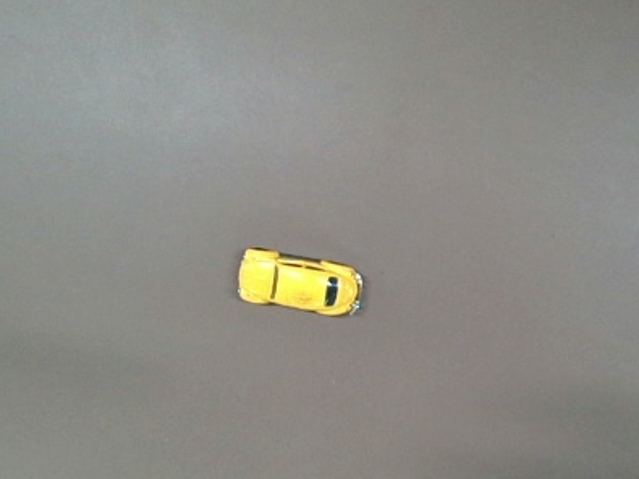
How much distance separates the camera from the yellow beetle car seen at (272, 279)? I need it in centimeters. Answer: 54.0cm.
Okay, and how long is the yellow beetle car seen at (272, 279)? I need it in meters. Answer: 0.106m.
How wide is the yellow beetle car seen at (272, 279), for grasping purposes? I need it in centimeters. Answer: 4.5cm.
